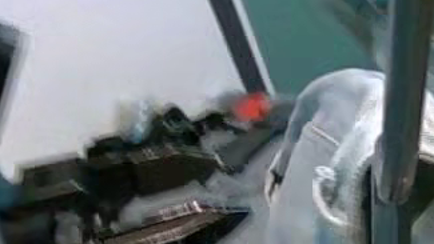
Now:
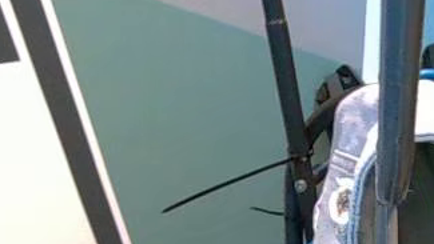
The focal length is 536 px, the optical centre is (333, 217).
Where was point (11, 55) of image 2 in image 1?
out of view
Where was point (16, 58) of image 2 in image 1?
out of view
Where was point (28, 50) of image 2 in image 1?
out of view
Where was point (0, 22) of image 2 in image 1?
out of view
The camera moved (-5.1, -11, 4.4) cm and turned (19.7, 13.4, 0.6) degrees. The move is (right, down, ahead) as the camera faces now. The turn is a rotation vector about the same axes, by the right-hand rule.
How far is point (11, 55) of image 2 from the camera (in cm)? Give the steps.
Match in image 1: out of view, so can't triangulate
Depth ≈ 116.3 cm
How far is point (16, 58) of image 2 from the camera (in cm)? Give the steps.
Match in image 1: out of view, so can't triangulate
Depth ≈ 117.5 cm
